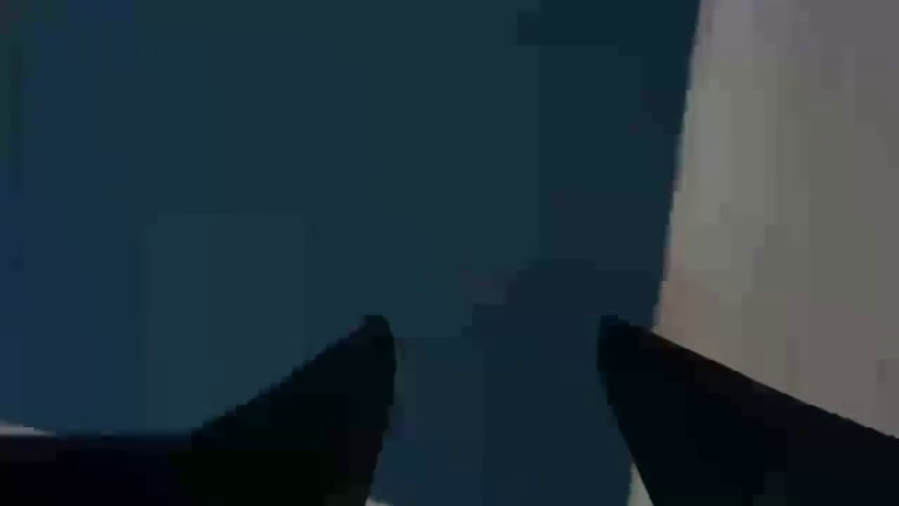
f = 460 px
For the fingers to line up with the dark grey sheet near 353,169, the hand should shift 4.8 cm to the left.
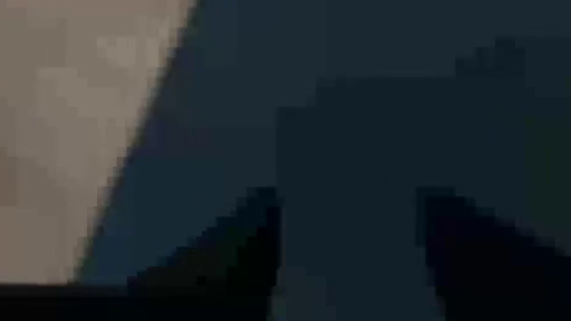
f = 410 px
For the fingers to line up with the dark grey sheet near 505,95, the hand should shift 5.9 cm to the right.
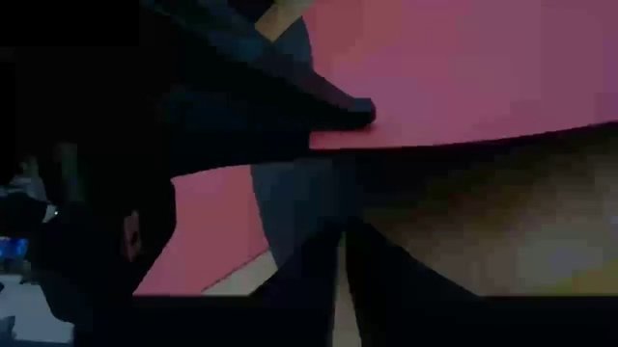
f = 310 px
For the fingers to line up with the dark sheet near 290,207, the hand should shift 2.3 cm to the left.
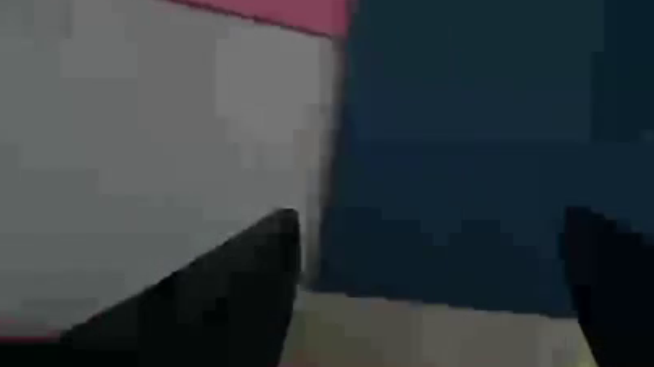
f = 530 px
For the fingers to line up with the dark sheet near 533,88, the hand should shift 3.3 cm to the right.
